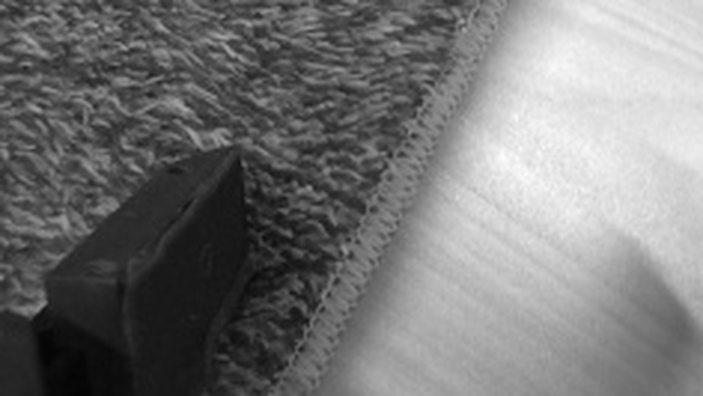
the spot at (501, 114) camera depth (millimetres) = 120
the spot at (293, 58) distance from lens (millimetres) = 104
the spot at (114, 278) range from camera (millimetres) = 65
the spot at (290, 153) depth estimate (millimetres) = 99
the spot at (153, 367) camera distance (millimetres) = 70
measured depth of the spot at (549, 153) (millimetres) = 117
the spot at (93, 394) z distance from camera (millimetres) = 68
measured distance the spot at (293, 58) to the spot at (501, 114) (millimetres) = 42
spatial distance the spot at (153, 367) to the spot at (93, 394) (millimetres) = 6
